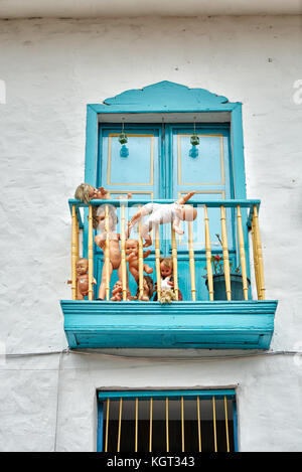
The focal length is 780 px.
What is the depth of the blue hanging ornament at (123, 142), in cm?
764.5
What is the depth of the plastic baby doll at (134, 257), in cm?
661.7
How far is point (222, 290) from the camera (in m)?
6.535
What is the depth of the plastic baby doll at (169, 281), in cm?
656.6
